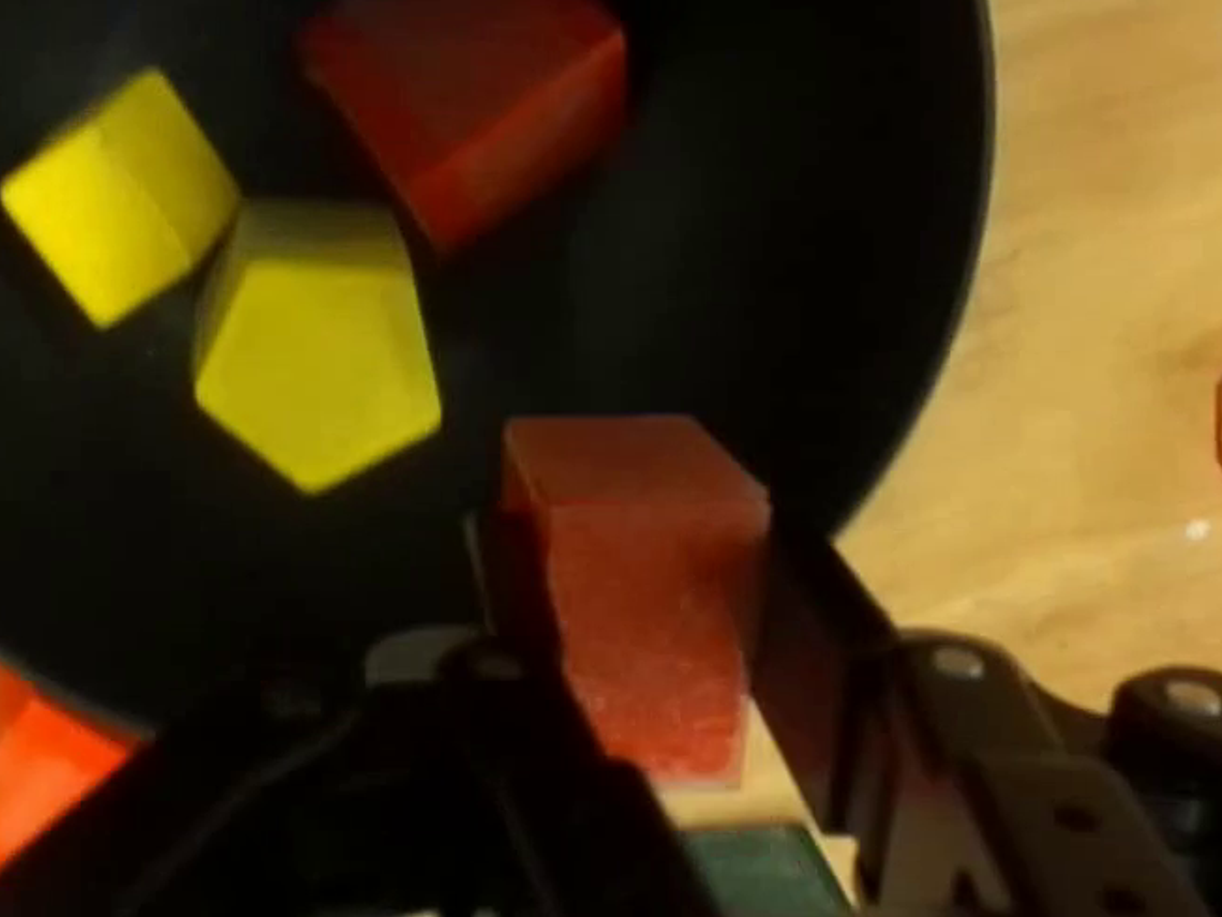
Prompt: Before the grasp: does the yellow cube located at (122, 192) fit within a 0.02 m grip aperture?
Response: no

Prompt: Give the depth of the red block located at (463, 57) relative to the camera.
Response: approximately 0.215 m

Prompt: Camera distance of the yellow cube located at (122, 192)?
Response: approximately 0.225 m

